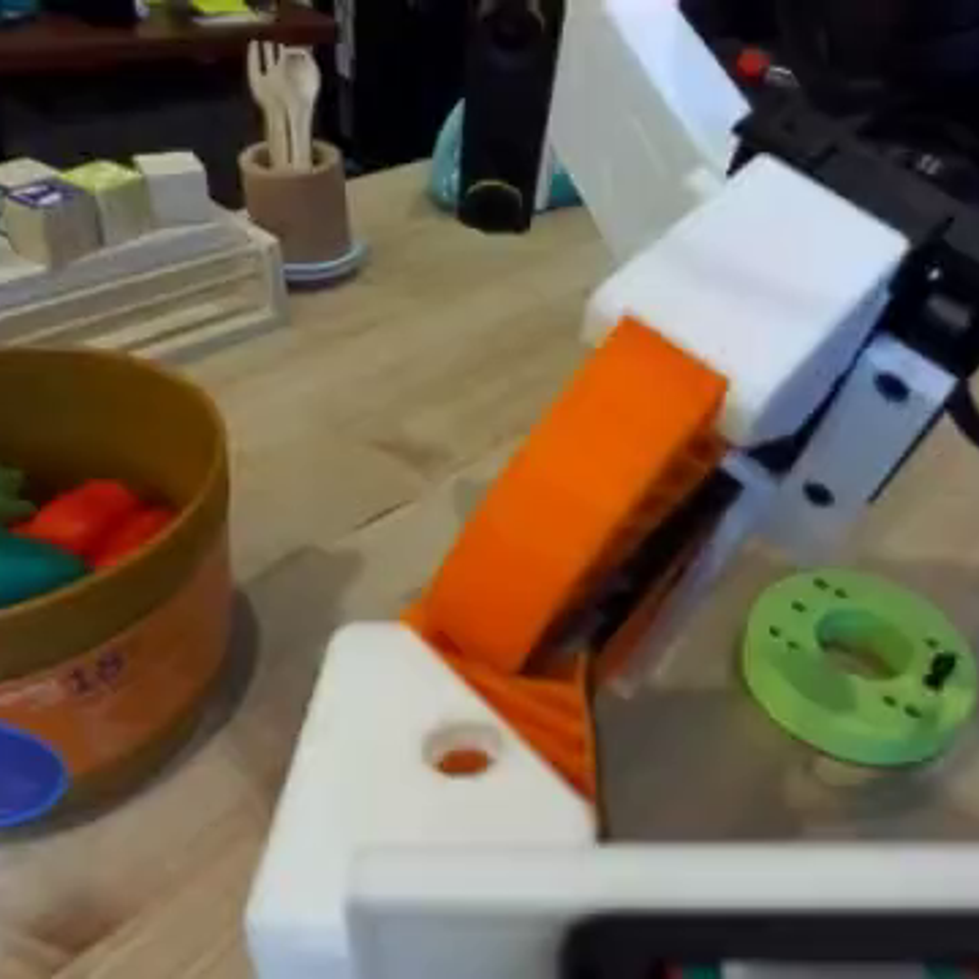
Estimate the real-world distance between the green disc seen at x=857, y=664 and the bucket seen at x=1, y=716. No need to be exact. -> approximately 12 inches
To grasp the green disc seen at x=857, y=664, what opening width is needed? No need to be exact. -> approximately 3 inches
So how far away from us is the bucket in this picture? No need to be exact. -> approximately 10 inches
